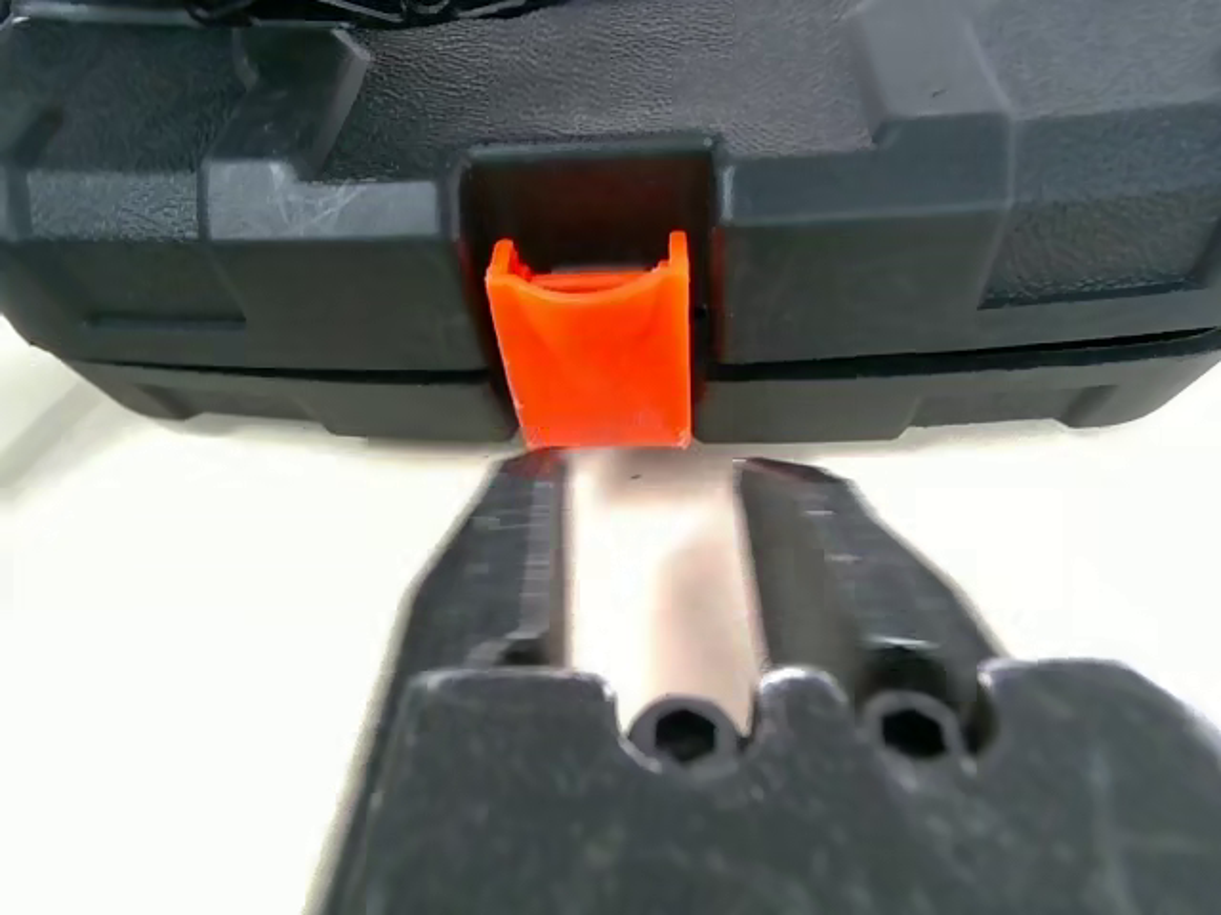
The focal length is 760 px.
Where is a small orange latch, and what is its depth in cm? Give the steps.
Position in the image: (592, 345)
Edge pixels: (498, 345), (691, 338)
Size in the image = sqrt((691 - 498)^2 + (345 - 338)^2) = 193 px
Actual size: about 2.5 cm
Distance from the camera = focal length * actual size / size in the image = 760 * 2.5 / 193 = 9.8 cm
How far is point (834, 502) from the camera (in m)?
0.082
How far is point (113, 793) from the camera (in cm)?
11.9
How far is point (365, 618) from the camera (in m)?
0.131
